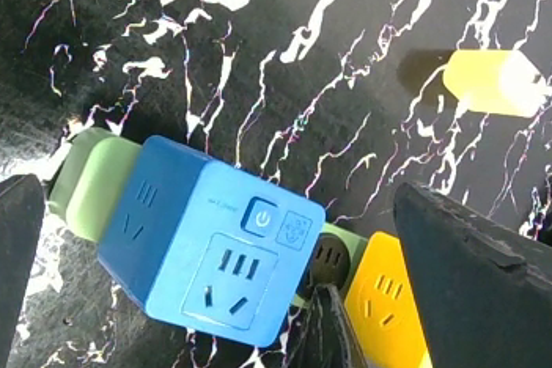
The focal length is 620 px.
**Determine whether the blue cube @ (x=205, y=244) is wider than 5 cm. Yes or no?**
yes

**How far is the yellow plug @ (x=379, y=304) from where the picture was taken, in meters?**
0.302 m

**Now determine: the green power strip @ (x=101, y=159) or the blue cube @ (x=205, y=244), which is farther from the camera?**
the green power strip

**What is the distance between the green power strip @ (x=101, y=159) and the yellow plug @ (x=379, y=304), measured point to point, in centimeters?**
15.3 cm

